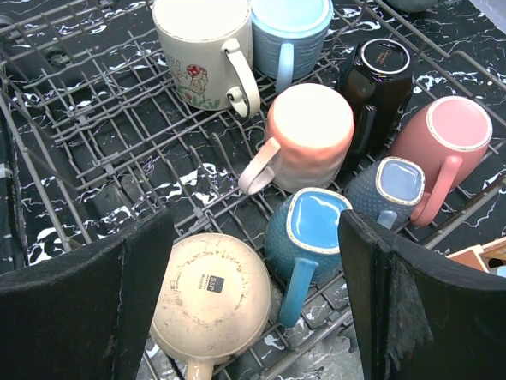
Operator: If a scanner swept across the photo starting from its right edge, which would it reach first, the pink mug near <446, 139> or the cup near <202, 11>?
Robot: The pink mug.
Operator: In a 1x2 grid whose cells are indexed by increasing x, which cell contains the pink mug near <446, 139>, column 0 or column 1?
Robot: Column 1.
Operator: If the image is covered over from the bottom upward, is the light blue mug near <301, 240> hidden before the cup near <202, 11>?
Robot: Yes.
